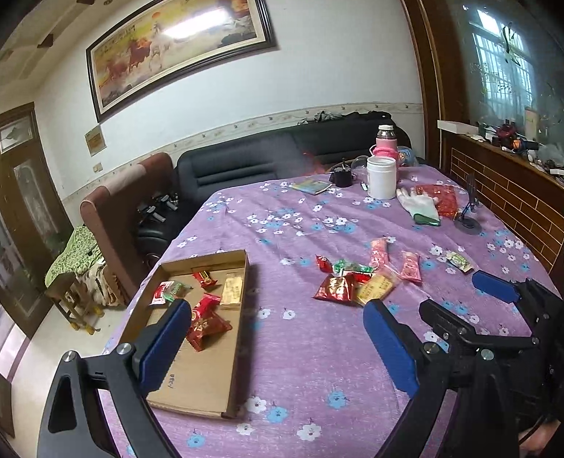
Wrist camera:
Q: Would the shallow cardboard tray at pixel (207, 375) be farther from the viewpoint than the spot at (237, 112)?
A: no
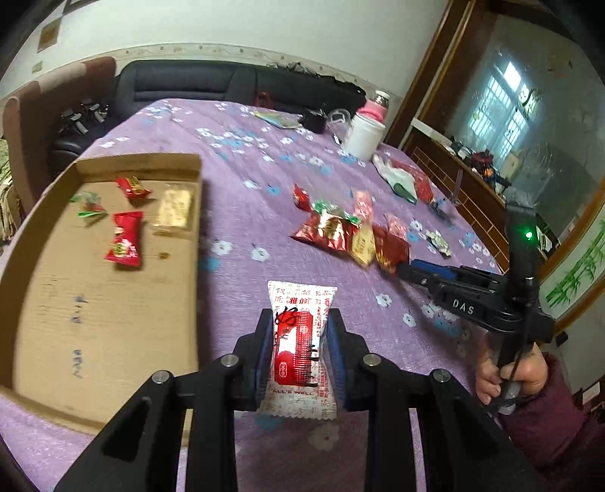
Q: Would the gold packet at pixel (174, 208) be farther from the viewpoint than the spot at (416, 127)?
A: no
